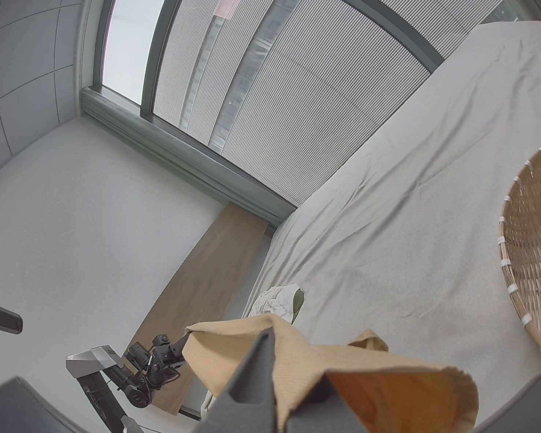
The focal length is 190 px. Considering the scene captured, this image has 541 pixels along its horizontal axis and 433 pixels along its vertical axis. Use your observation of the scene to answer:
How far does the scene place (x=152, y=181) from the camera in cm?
145.9

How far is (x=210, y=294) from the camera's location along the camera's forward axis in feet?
3.604

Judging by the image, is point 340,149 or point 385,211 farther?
point 340,149

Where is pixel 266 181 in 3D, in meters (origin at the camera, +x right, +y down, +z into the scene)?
(-0.034, -0.284, 1.540)

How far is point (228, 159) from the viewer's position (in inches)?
60.43

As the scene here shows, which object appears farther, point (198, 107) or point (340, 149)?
point (198, 107)

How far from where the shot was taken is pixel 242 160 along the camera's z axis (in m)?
1.495

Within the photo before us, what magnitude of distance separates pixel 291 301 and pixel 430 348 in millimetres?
481

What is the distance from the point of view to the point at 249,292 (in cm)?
127.5

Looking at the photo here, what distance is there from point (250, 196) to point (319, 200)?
0.607 m

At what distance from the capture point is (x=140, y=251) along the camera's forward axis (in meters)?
1.106

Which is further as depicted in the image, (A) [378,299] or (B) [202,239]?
(B) [202,239]

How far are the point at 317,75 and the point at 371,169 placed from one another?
2.253 feet

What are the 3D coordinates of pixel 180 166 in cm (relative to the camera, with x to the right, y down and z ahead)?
(-75.2, -42.5, 149.1)

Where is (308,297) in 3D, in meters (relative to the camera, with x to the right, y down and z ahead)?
(0.125, 0.264, 0.582)

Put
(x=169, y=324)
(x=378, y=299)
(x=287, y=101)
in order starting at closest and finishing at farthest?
1. (x=378, y=299)
2. (x=169, y=324)
3. (x=287, y=101)

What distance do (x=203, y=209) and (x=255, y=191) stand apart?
466mm

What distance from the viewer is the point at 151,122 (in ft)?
4.782

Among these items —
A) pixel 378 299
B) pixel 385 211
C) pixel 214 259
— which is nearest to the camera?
pixel 378 299

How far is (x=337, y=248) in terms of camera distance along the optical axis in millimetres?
598

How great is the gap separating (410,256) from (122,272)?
140.2cm

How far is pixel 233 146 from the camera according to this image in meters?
1.443

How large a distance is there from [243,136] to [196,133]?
1.511ft
